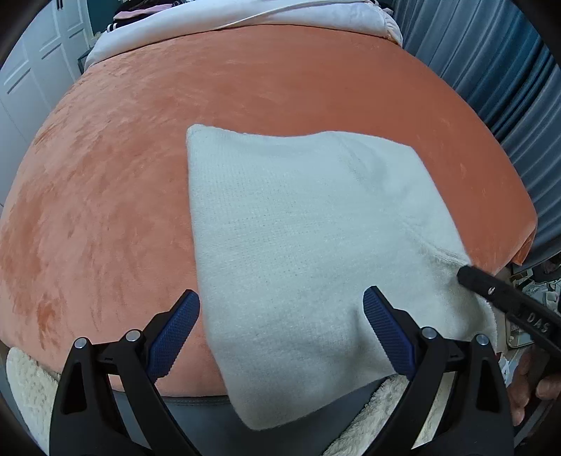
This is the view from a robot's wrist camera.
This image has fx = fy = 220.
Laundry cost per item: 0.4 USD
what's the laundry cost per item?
0.4 USD
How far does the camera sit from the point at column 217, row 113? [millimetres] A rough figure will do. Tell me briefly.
307 millimetres, roughly.
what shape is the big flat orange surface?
It's roughly a rectangle with rounded corners.
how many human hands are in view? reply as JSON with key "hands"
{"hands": 1}
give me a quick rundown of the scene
A pale piece of cloth lies on a wide orange surface, with dark gripper fingers reaching in from the bottom. Another dark tool is at the right edge near a person's hand. Blue curtains hang at the upper right and there's white paneling at the upper left.
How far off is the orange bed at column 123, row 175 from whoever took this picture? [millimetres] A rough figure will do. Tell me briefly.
Its depth is about 239 millimetres.
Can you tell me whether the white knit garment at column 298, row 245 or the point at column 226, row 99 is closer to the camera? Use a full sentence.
The white knit garment at column 298, row 245 is the nearer one.
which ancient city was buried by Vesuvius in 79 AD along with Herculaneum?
Pompeii
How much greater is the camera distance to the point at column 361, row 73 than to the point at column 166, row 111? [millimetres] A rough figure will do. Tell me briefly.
About 158 millimetres further away.
